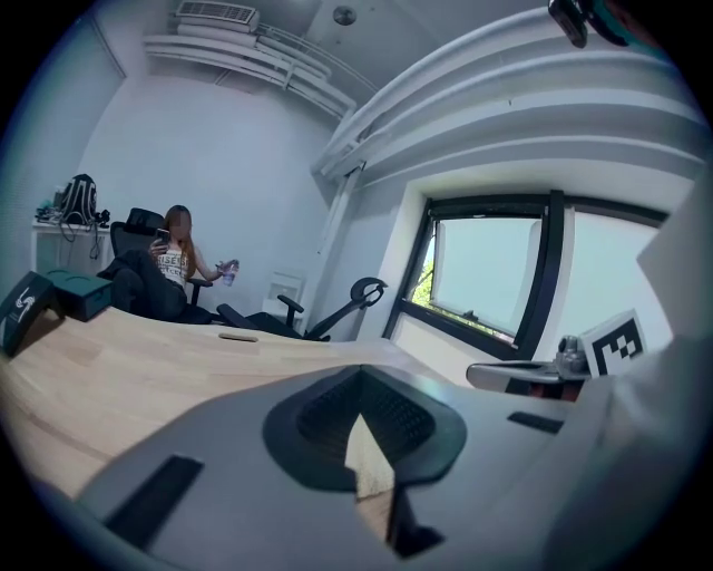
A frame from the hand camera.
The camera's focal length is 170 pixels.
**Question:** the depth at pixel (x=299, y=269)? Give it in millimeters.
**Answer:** Approximately 1844 mm.

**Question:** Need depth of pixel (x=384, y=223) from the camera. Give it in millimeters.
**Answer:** Looks like 1217 mm.

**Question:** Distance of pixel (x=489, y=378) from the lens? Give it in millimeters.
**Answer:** Looks like 134 mm.

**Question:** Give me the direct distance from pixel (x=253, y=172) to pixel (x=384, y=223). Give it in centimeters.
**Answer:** I'd say 144.1 cm.

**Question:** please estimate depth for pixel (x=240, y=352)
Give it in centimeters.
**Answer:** About 36.7 cm from the camera.

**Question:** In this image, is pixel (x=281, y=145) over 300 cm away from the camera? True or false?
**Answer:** false

